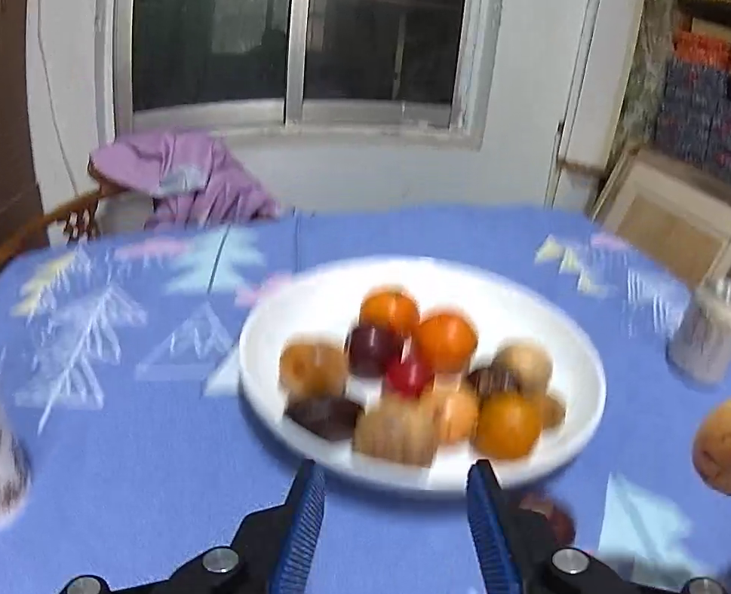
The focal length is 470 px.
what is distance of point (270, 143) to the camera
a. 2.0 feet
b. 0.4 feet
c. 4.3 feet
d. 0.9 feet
c. 4.3 feet

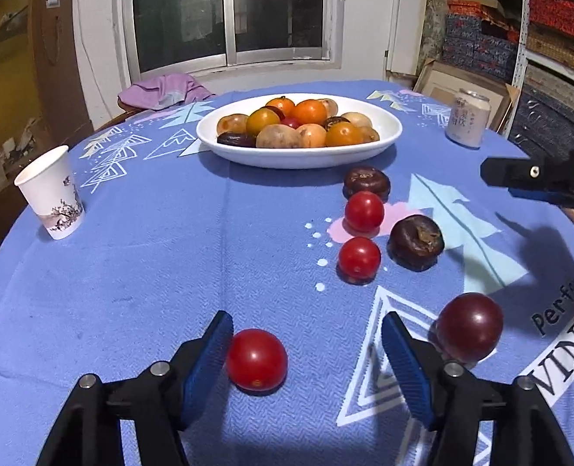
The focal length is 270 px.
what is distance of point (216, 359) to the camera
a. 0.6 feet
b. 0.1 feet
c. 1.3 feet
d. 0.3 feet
d. 0.3 feet

